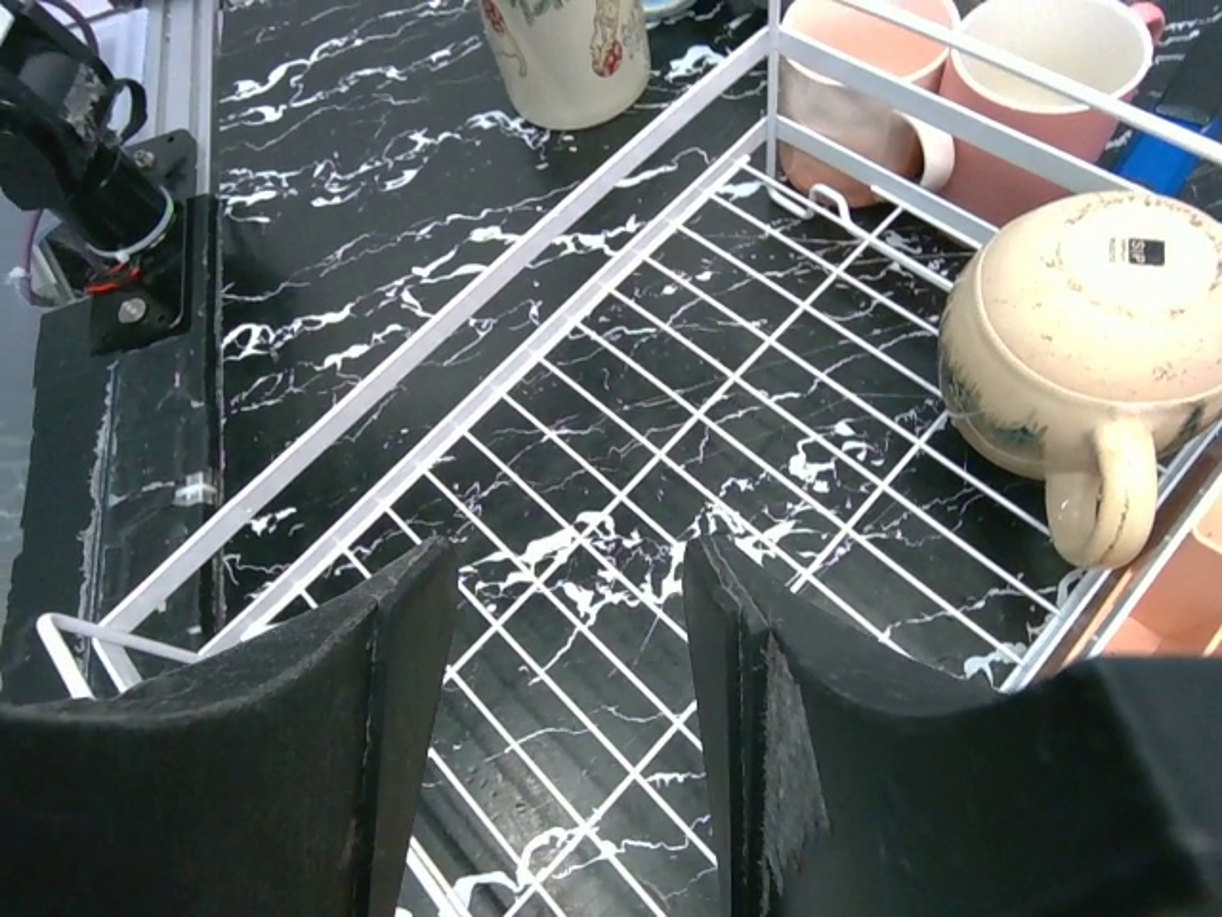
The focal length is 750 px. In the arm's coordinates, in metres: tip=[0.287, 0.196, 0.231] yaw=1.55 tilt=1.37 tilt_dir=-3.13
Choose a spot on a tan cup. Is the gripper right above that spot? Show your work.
Tan cup: at (1096, 42)
Where the gripper would land: (667, 722)
Error right in the picture ~ 0.219 m
Error up in the picture ~ 0.270 m
Picture right, in the arm's axes = (cos(yaw), sin(yaw)) = (cos(1.55), sin(1.55)) = (0.021, 1.000)
Picture up, in the arm's axes = (-sin(yaw), cos(yaw)) = (-1.000, 0.021)
Move = error right * picture right + error up * picture up = 0.219 * (0.021, 1.000) + 0.270 * (-1.000, 0.021) = (-0.265, 0.225) m
New position = tip + move = (0.287, 0.196) + (-0.265, 0.225) = (0.022, 0.421) m
Distance to move = sqrt((-0.265)**2 + 0.225**2) = 0.348 m
Lined up (within 0.02 m)? 0.348 >= 0.02, so no
